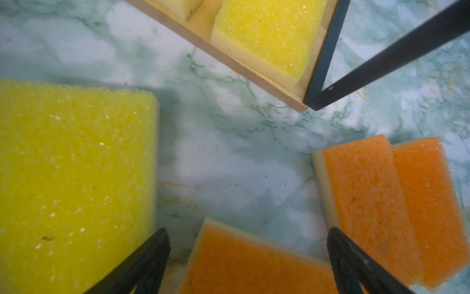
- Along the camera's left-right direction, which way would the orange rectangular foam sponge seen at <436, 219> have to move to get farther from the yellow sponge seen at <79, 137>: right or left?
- Right
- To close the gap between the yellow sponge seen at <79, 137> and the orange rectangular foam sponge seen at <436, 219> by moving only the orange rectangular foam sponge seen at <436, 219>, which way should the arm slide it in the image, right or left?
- Left
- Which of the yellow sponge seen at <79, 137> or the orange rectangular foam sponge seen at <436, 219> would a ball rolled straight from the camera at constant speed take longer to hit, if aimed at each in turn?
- The orange rectangular foam sponge
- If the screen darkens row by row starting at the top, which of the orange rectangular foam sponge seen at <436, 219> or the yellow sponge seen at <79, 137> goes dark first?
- The yellow sponge
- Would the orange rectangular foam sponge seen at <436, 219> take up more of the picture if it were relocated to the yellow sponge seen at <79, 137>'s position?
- Yes
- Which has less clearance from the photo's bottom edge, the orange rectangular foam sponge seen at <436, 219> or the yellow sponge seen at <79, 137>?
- The orange rectangular foam sponge
